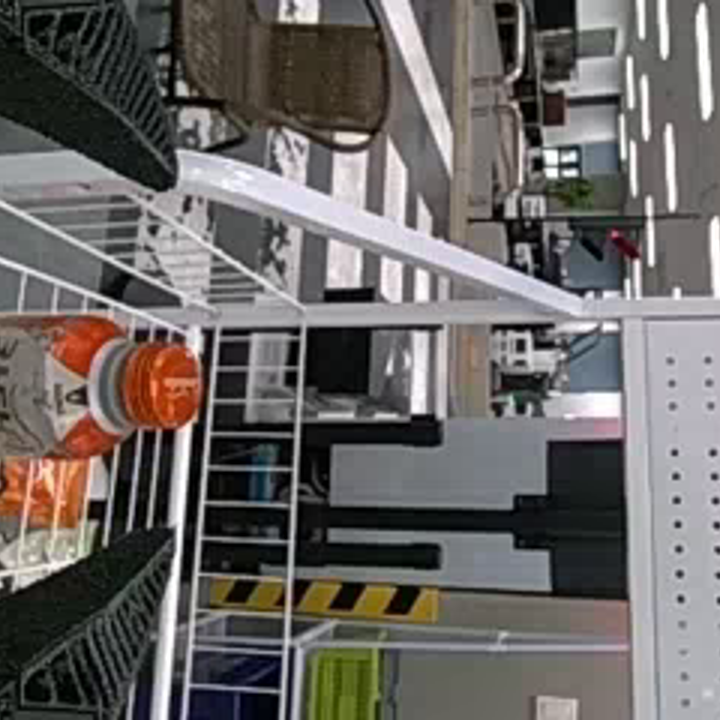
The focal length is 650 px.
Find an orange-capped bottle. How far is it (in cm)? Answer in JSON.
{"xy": [19, 385], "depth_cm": 26.8}
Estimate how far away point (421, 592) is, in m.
2.021
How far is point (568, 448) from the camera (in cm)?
145.5
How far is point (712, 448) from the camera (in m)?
0.437
